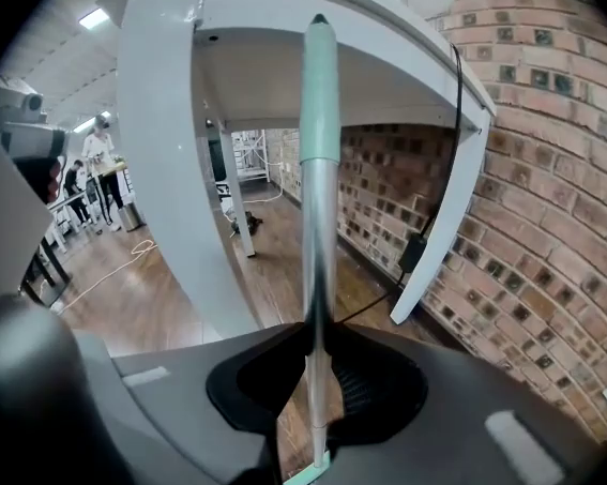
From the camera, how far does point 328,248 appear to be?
0.094 meters

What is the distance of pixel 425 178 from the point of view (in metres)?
0.415

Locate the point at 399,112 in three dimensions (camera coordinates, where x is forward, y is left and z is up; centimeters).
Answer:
(33.1, -25.9, 36.4)

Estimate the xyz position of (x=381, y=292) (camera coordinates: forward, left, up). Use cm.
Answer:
(70.1, -37.3, -24.3)

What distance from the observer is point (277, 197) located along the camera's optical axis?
6.422ft

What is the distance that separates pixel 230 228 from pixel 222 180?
0.783 m

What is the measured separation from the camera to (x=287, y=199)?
188.7 centimetres

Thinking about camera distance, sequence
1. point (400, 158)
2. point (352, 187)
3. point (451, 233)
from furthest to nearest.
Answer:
point (352, 187)
point (400, 158)
point (451, 233)

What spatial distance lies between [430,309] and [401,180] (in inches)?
20.02

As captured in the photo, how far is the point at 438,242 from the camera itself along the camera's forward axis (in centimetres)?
35.0

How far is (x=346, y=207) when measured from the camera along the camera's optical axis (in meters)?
0.873

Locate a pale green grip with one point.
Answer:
(319, 92)

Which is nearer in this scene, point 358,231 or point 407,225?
point 407,225

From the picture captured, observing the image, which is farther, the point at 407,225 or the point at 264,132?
the point at 264,132

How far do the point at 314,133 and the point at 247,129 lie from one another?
30.97 inches

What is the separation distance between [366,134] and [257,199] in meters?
1.575

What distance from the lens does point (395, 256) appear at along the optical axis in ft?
2.036

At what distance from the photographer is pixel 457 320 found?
1.243ft
